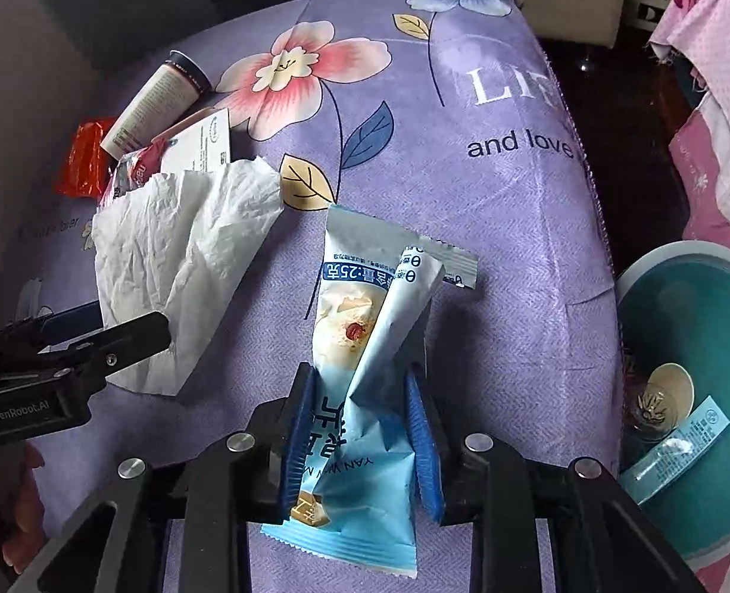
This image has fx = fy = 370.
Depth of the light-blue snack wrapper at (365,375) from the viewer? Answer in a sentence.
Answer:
The light-blue snack wrapper at (365,375) sits about 4.2 inches away.
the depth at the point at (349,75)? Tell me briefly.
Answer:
Approximately 9.5 inches.
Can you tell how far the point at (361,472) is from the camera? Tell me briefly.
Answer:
Around 3.9 inches.
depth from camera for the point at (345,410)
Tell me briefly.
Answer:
4.3 inches or so.
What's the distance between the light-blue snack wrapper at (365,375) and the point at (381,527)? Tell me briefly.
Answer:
About 1.8 inches, straight-line.
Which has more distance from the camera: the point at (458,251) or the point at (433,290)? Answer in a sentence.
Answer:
The point at (458,251), it's more distant.
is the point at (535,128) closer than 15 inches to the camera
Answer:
yes
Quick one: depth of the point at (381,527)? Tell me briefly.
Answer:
Approximately 3.4 inches.
